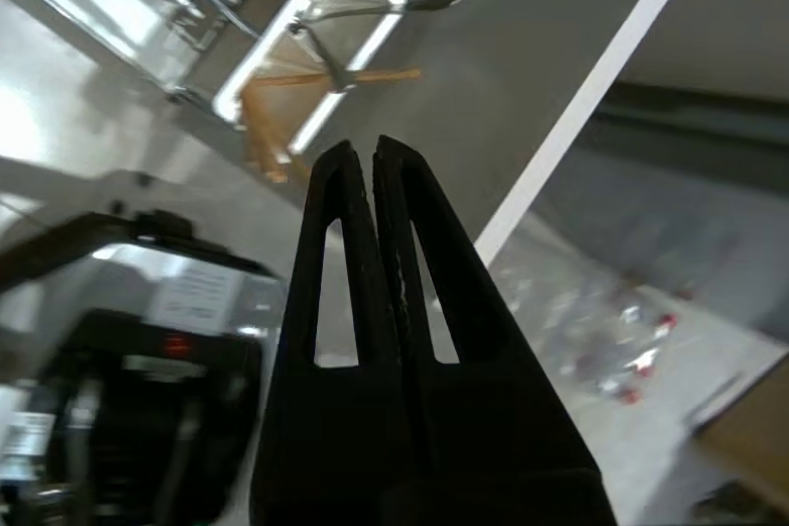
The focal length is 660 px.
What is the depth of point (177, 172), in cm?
106.9
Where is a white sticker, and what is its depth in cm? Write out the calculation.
Pixel: (197, 293)
Opposite edges: (162, 286), (230, 309)
Apparent span = sqrt((230 - 162)**2 + (309 - 286)**2) = 72 px
True span ~ 9.6 cm
Depth = focal length * true span / apparent span = 660 * 9.6 / 72 = 88.0 cm
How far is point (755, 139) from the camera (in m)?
0.675
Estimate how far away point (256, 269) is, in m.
0.895
